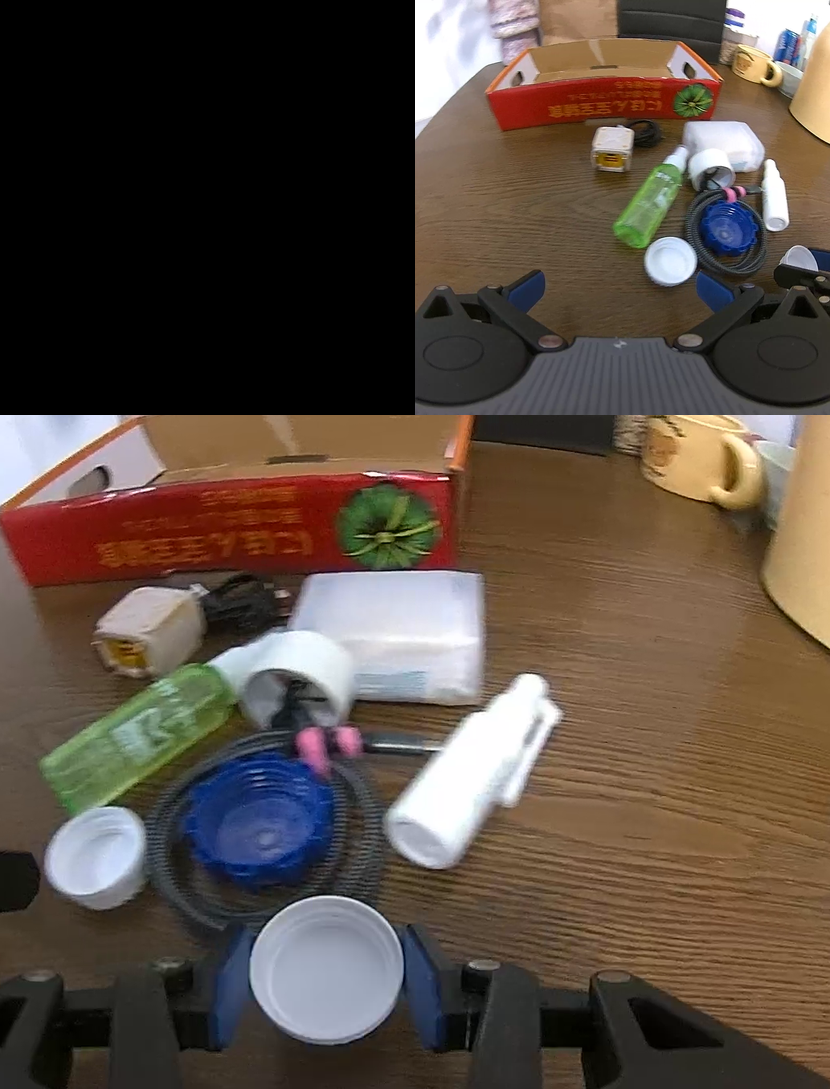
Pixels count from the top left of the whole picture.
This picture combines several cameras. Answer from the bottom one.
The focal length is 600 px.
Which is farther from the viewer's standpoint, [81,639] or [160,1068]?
[81,639]

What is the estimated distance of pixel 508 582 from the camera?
351 millimetres

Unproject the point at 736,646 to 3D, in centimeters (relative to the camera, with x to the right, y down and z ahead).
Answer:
(19.2, -6.4, 31.4)

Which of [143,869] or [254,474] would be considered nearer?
[143,869]

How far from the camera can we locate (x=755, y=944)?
19.1 centimetres

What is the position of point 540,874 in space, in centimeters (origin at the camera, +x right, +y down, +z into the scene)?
(4.7, 4.4, 21.4)

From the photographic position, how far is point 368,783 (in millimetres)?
228

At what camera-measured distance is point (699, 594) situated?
1.152ft

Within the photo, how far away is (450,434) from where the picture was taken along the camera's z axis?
479 mm

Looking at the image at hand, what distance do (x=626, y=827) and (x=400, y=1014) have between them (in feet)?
0.378

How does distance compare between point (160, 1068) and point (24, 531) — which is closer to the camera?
point (160, 1068)

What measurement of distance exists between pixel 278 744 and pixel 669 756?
171mm

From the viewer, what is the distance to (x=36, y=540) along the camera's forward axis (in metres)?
0.346

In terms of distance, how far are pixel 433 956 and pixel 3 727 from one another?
11.31 inches

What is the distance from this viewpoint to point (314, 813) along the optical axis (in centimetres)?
20.9

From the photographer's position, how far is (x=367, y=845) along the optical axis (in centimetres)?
20.8

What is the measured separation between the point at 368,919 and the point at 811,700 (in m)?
0.289

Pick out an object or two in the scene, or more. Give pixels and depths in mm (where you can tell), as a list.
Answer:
- blue lid [258,829]: 209 mm
- white packet [407,635]: 248 mm
- white cylinder [298,676]: 235 mm
- coiled braided cable [168,854]
- white cap [327,968]: 132 mm
